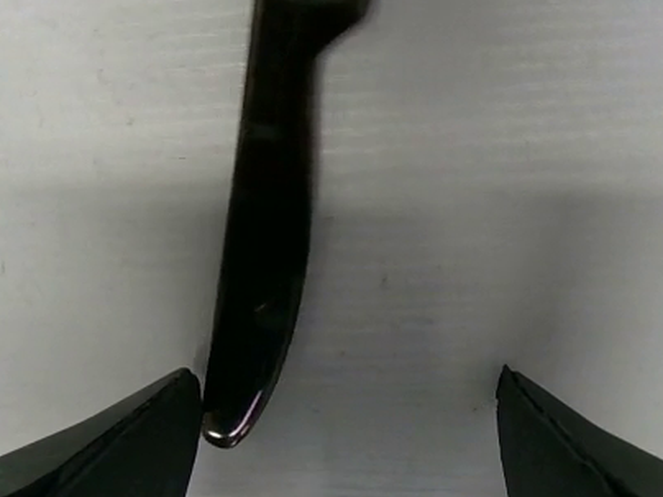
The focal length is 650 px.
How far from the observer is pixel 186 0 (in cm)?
11.5

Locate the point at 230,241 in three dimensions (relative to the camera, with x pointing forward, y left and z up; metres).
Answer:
(0.131, 0.020, 0.001)

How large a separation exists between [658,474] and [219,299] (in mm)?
90

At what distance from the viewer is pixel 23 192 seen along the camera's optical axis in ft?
0.443

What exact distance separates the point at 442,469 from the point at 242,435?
1.99 inches

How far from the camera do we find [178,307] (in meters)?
0.143

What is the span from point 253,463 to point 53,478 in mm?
83

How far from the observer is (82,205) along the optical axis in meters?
0.135

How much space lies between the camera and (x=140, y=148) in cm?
12.8

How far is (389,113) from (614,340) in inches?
2.70

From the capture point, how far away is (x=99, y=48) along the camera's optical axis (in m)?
0.121

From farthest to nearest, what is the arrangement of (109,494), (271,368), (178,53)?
(271,368) > (178,53) > (109,494)

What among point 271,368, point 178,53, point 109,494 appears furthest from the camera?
point 271,368

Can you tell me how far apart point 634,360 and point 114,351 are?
4.64 inches

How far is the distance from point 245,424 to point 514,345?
2.56 inches

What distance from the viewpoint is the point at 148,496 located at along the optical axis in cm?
11.2

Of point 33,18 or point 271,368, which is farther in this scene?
point 271,368

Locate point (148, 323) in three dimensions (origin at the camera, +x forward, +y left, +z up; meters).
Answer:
(0.146, 0.041, -0.017)

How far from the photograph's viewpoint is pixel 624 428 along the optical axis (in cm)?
14.4

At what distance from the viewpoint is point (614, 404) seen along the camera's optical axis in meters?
0.141

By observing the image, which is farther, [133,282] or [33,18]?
[133,282]

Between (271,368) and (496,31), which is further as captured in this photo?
(271,368)

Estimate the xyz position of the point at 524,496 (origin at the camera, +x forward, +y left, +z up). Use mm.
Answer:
(116, -37, -47)
